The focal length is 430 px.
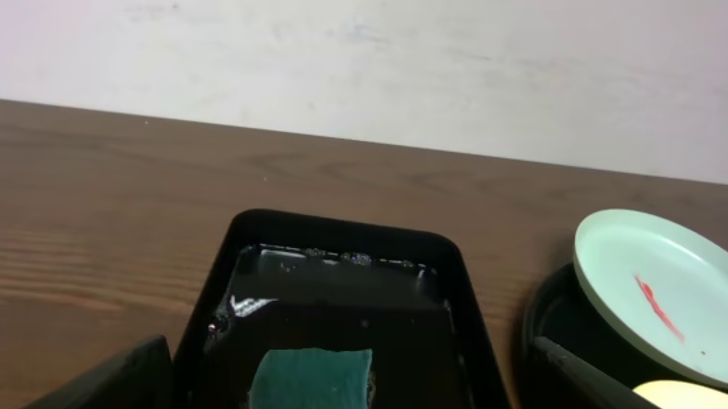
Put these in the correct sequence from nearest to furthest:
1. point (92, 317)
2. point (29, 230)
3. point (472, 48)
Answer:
point (92, 317) < point (29, 230) < point (472, 48)

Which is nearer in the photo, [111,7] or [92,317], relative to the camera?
[92,317]

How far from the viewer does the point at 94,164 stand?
1.405 ft

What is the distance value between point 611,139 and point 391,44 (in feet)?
1.20

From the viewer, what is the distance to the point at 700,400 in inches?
11.40

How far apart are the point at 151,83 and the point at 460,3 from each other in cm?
39.1

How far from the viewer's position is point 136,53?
498 mm

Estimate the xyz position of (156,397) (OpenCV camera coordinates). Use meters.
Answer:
(-0.043, 0.040, 0.086)

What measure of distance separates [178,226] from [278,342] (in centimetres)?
15.6

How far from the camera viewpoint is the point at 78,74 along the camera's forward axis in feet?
1.65

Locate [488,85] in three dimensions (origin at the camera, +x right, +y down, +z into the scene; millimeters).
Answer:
(165, -158, 575)

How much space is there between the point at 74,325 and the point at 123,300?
33 mm

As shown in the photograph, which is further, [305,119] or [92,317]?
[305,119]

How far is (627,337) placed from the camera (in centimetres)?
32.7

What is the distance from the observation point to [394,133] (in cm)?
59.7

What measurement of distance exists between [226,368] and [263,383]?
0.03 m

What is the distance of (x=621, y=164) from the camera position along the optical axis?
669 millimetres

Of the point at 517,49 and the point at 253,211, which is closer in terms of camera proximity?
the point at 253,211

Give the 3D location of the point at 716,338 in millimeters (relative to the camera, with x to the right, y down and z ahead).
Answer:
(288, 110, 357)

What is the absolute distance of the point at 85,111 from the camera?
1.709 ft

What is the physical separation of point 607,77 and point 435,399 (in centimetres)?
51.9

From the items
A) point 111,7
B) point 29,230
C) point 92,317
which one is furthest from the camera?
point 111,7

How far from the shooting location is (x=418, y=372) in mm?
286
